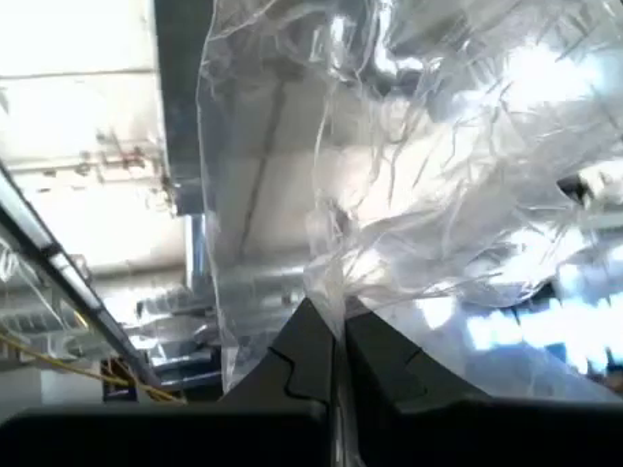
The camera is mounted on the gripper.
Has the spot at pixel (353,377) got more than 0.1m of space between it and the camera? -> nope
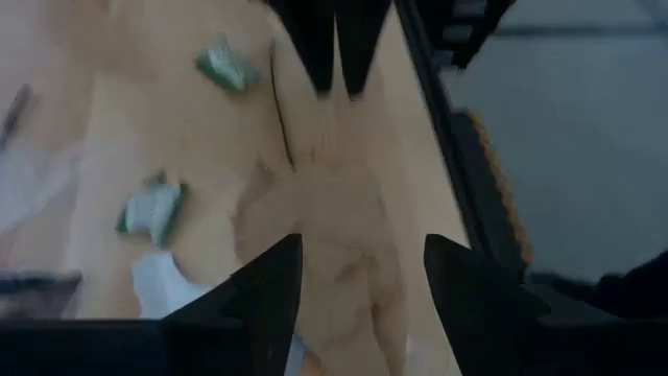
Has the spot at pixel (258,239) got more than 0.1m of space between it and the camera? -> yep
